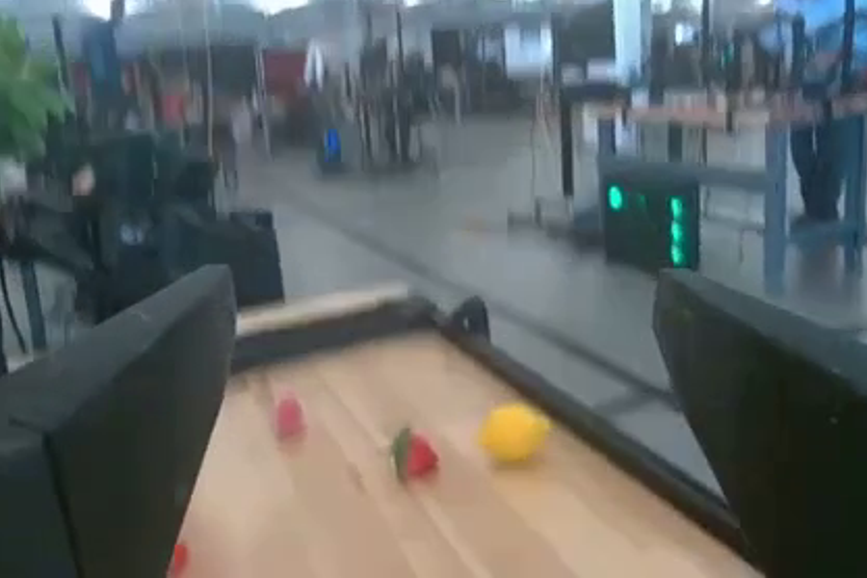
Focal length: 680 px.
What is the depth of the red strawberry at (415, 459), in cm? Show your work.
True size ~ 4.1 cm
Edges: (405, 428), (421, 477)
Size in pixels = sqrt((421 - 405)**2 + (477 - 428)**2) = 52 px
Depth = focal length * true size / size in pixels = 680 * 4.1 / 52 = 53.6 cm
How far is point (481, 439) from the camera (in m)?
0.570
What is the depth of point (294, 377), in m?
0.751
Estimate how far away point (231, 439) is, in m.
0.629
